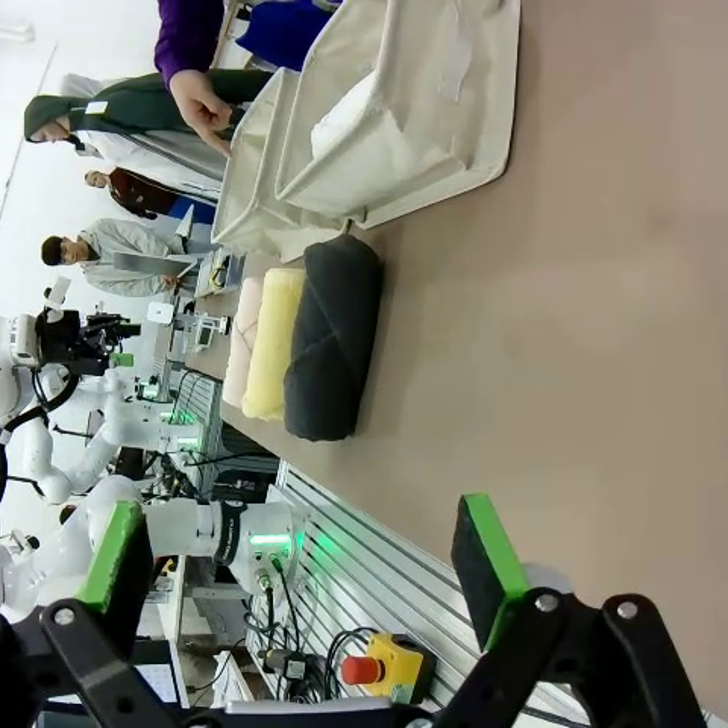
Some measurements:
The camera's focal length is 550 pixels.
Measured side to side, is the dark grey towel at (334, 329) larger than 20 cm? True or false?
False.

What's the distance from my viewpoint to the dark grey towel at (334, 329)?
Approx. 56 cm.

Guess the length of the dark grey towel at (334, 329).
Approx. 22 cm.

